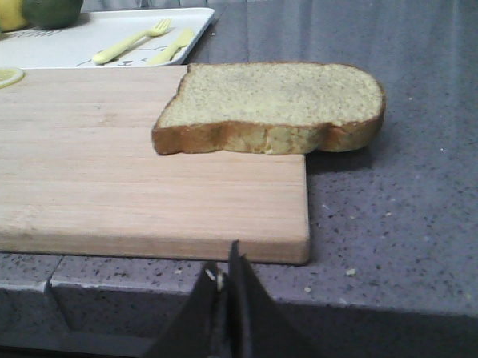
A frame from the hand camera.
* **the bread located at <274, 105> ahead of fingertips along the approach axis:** 158 millimetres
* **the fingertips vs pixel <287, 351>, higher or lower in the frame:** Higher
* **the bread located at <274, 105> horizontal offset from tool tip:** Right: 31 millimetres
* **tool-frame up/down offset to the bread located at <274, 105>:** Up: 28 millimetres
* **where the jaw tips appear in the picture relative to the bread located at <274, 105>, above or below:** Below
